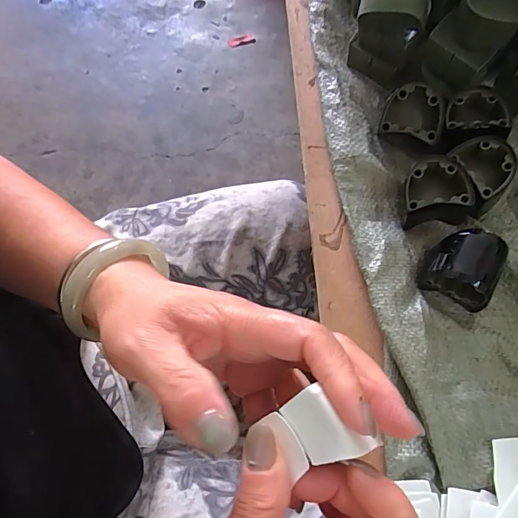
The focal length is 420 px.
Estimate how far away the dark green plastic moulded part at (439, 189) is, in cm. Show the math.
Edge pixels: (444, 157), (444, 223)
True span ~ 4.7 cm
Span in the image = 223 - 157 = 66 px
Depth = focal length * true span / span in the image = 420 * 4.7 / 66 = 29.9 cm
